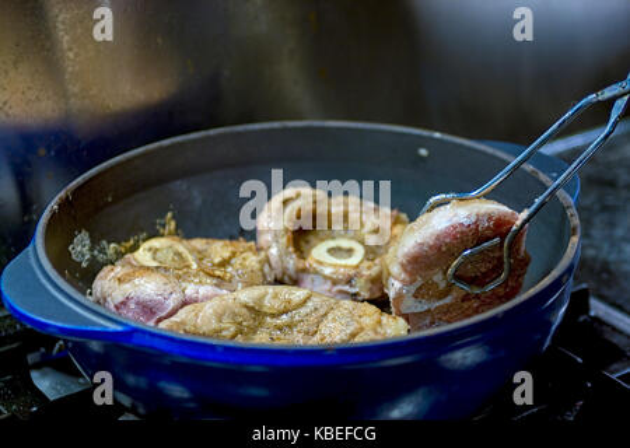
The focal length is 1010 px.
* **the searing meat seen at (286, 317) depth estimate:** 48.8 centimeters
